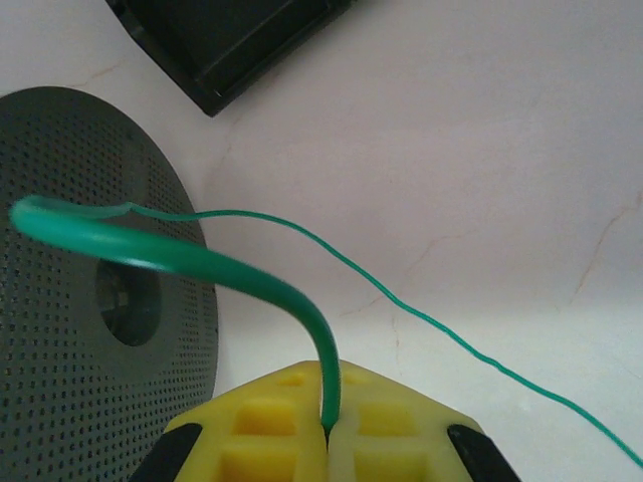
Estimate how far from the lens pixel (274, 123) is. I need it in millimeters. 287
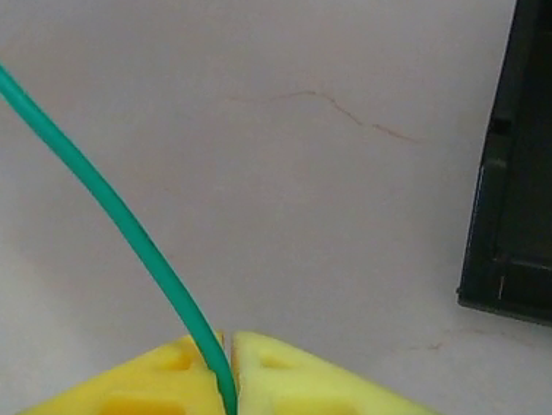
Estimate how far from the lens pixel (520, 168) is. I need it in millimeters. 294
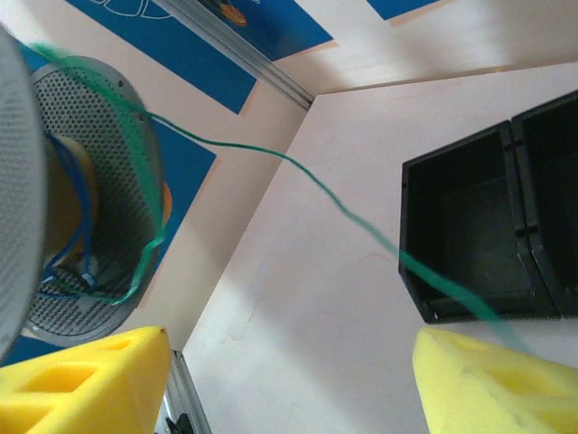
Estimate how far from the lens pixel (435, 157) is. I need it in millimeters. 395
